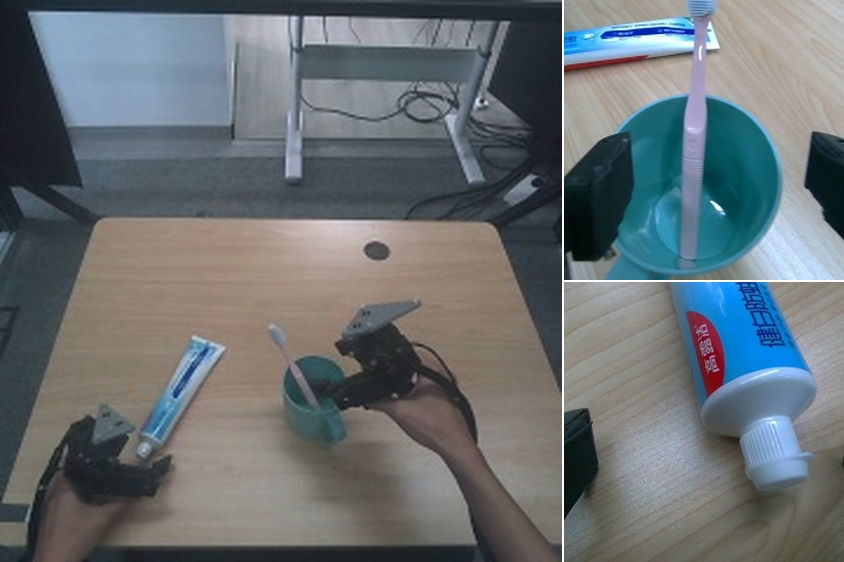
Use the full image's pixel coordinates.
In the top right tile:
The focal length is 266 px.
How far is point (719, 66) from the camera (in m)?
0.284
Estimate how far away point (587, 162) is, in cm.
7.5
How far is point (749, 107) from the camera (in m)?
0.257
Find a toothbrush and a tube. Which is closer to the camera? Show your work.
Toothbrush: at (692, 139), depth ≈ 14.2 cm
Tube: at (621, 43), depth ≈ 27.2 cm
Depths: 14.2 < 27.2
Answer: toothbrush
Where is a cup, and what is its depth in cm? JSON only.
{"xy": [768, 162], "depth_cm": 12.7}
